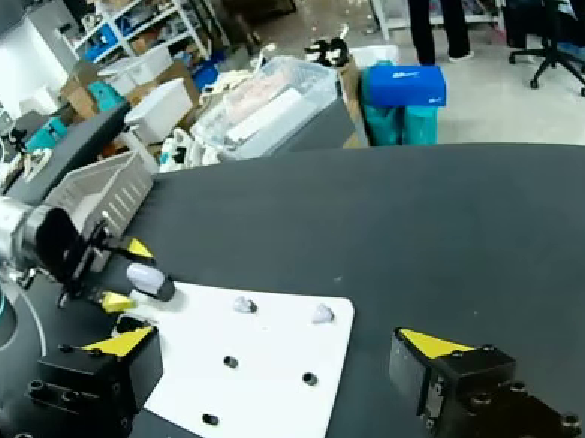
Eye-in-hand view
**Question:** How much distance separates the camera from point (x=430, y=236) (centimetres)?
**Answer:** roughly 29.8 cm

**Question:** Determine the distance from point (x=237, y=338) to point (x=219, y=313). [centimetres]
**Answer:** roughly 4.1 cm

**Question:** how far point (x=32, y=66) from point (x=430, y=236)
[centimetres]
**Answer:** roughly 552.5 cm

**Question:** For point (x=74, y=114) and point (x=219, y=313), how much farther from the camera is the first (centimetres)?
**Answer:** roughly 266.4 cm

